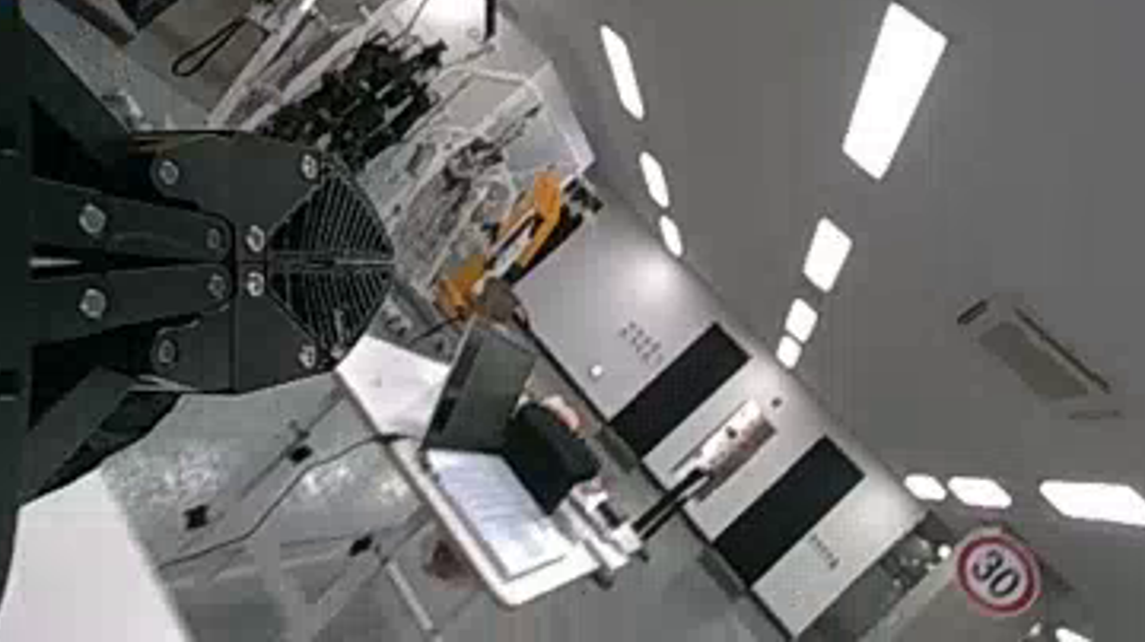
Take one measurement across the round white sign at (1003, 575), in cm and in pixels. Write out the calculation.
True size: about 46.2 cm
Edge pixels: (958, 575), (1038, 575)
Apparent size = 1038 - 958 = 80 px
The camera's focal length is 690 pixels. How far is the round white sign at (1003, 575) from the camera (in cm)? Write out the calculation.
Depth = focal length * true size / apparent size = 690 * 46.2 / 80 = 398.5 cm
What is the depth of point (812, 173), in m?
4.512
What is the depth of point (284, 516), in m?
2.042
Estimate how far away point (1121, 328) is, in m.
3.057
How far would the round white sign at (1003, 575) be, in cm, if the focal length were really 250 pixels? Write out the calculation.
Depth = focal length * true size / apparent size = 250 * 46.2 / 80 = 144.4 cm
